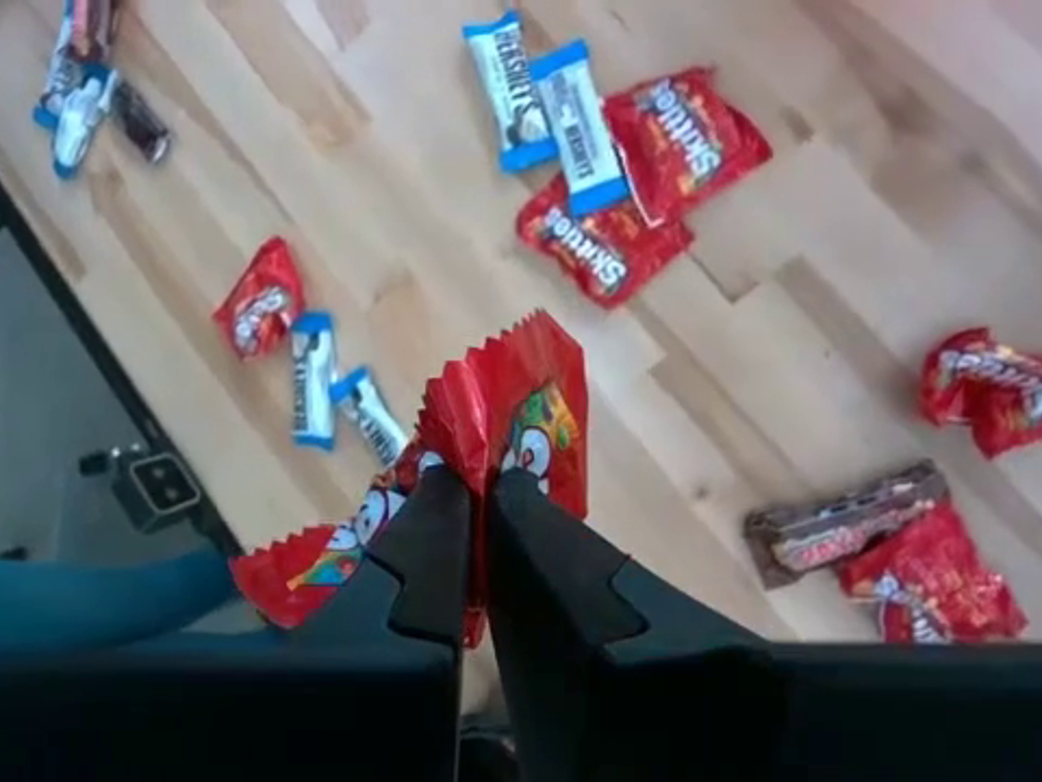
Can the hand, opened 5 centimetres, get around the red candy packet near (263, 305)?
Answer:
no
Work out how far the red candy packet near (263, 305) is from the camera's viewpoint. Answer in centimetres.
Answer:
48.1 centimetres
